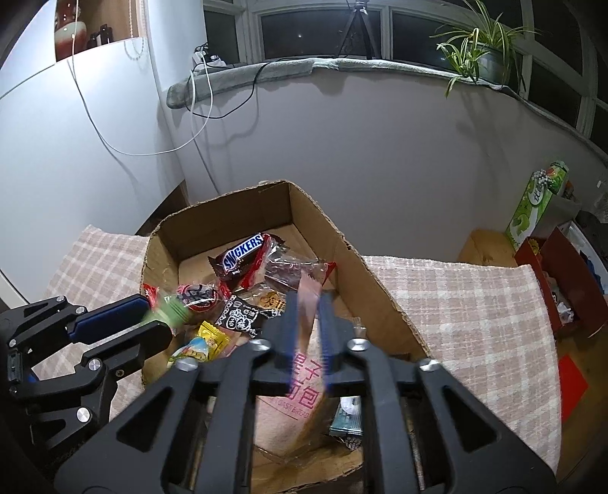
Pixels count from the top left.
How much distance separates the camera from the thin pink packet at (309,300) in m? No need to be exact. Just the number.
0.12

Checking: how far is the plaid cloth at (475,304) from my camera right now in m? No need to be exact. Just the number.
0.19

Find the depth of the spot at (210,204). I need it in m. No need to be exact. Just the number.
0.24

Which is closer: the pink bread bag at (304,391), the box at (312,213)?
pink bread bag

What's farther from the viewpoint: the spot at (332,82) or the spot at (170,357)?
spot at (332,82)

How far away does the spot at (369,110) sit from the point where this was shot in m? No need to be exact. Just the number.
0.47

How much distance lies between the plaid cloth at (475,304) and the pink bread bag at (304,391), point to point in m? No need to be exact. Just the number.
0.19

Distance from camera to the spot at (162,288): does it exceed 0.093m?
yes

